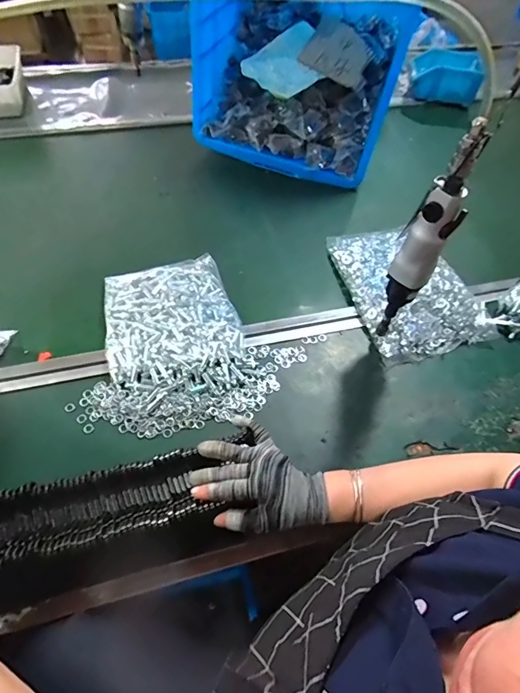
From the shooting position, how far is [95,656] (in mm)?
435

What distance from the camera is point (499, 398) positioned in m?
0.625

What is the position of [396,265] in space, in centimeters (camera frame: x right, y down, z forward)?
(17.7, -10.4, 52.7)

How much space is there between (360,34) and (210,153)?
39.7 cm

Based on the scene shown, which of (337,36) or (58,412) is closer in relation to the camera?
(58,412)

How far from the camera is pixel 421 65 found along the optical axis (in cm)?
115.7

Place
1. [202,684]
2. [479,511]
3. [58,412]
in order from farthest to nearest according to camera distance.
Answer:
[58,412]
[202,684]
[479,511]

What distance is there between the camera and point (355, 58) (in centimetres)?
80.3

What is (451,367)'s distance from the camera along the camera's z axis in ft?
2.119

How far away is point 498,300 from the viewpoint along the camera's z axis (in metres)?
0.712

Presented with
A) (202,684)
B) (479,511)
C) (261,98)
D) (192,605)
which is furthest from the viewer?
(261,98)

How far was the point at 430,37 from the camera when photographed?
4.125ft

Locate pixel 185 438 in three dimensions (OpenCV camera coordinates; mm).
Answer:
(-102, 126, 557)

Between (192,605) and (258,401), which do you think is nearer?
(192,605)

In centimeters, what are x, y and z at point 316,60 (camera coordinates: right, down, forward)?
(11.2, -57.1, 81.5)

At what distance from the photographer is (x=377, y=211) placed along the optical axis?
1.009m

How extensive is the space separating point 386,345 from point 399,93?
2.834 feet

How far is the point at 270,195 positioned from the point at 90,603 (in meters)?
0.754

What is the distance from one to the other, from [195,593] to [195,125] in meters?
0.862

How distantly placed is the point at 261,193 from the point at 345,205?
18.0cm

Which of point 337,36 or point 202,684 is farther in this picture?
point 337,36

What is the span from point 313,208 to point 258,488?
1.982ft

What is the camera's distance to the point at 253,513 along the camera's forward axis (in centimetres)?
45.7
